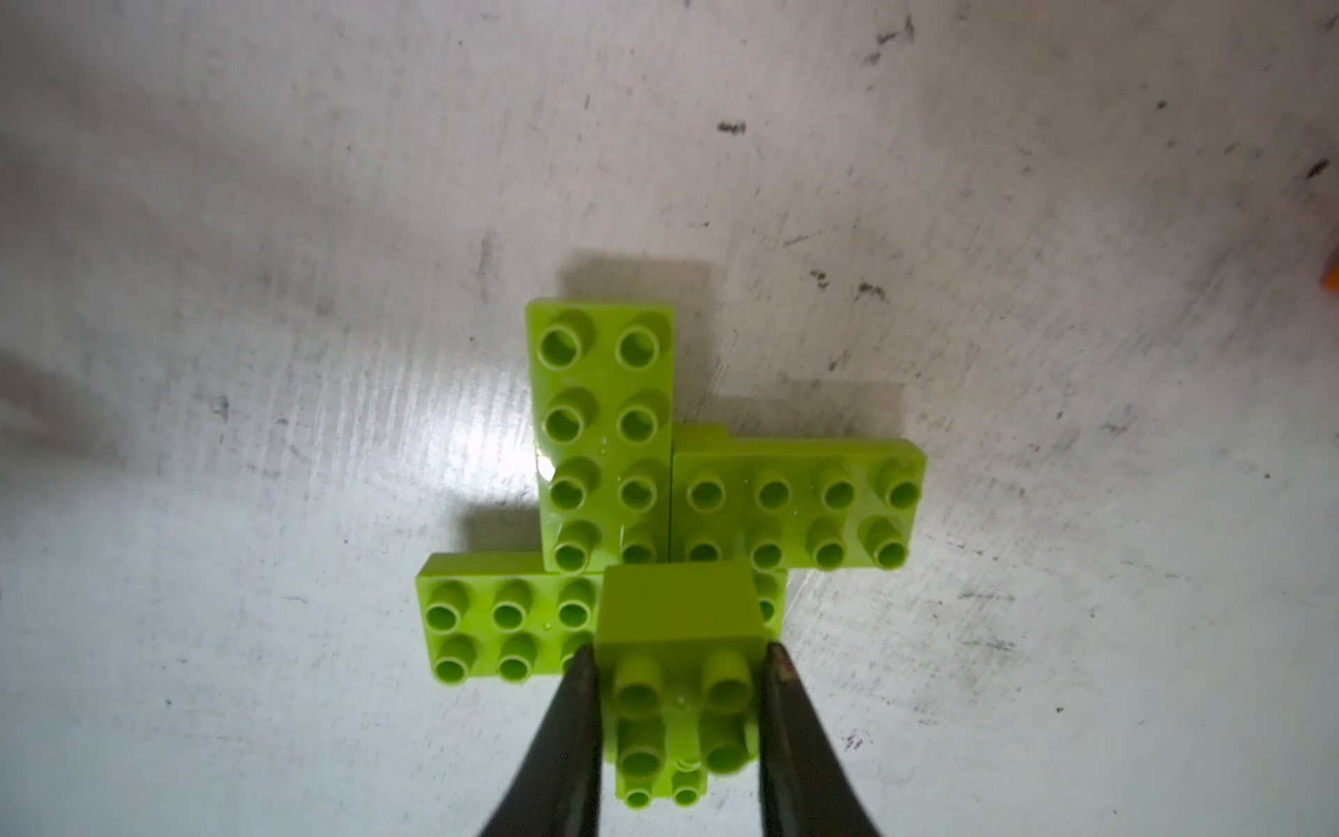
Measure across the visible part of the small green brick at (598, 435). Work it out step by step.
Physical size: about 3.1 cm
Edge pixels: (535, 437), (671, 433)
Size in pixels = sqrt((671 - 535)^2 + (437 - 433)^2) = 136 px
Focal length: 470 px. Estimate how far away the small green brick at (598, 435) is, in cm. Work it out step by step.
Depth = focal length * physical size / size in pixels = 470 * 3.1 / 136 = 10.7 cm
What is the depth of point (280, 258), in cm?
11.2
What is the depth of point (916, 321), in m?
0.132
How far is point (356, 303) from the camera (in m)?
0.116
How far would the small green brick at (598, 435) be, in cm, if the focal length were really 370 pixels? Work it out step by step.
Depth = focal length * physical size / size in pixels = 370 * 3.1 / 136 = 8.4 cm
